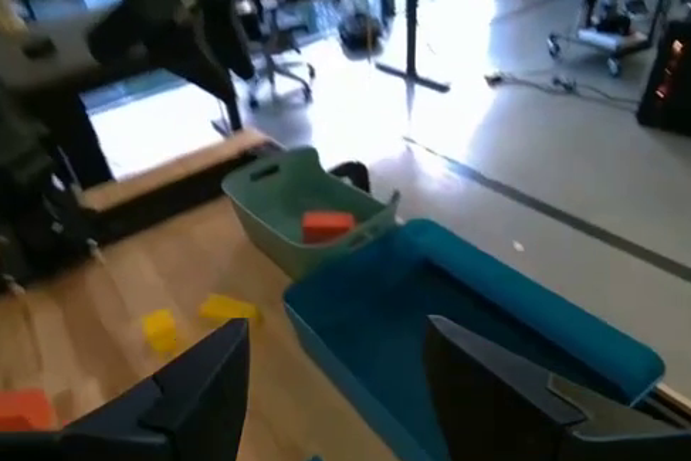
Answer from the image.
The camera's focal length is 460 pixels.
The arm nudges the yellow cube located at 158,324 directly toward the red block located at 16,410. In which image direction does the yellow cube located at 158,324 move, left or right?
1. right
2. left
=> 2
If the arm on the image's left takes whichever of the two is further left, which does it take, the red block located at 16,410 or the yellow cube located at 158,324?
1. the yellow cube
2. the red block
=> 2
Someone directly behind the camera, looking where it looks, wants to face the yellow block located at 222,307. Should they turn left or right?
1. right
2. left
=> 2
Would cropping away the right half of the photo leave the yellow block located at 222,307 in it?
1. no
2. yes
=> 2
